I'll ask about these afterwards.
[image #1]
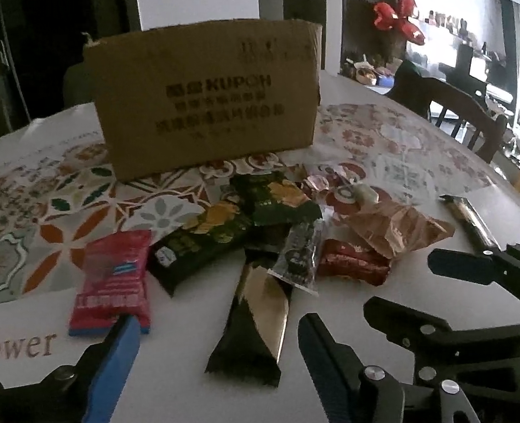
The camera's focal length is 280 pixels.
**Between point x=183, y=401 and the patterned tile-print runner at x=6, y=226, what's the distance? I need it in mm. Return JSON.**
{"value_mm": 280}

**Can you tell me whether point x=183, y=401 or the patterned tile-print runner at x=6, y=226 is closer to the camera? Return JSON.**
{"value": "point x=183, y=401"}

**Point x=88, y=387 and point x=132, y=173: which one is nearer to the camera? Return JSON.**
{"value": "point x=88, y=387"}

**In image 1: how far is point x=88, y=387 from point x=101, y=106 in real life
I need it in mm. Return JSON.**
{"value_mm": 235}

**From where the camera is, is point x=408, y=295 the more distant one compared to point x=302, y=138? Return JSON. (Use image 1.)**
{"value": false}

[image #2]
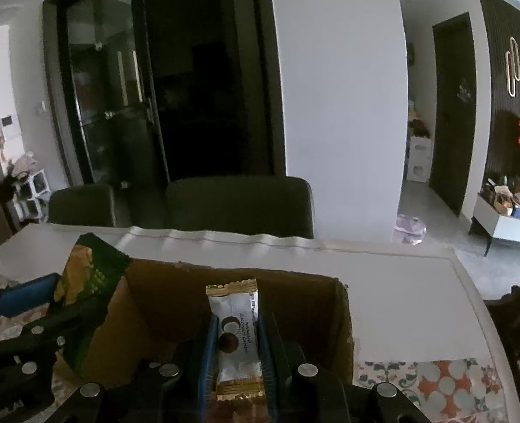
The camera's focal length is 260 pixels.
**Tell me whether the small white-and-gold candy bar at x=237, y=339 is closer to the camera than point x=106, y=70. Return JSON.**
{"value": true}

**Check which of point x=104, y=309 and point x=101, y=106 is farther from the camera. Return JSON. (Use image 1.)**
{"value": "point x=101, y=106"}

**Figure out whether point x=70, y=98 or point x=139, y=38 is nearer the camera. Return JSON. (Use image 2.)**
{"value": "point x=139, y=38"}

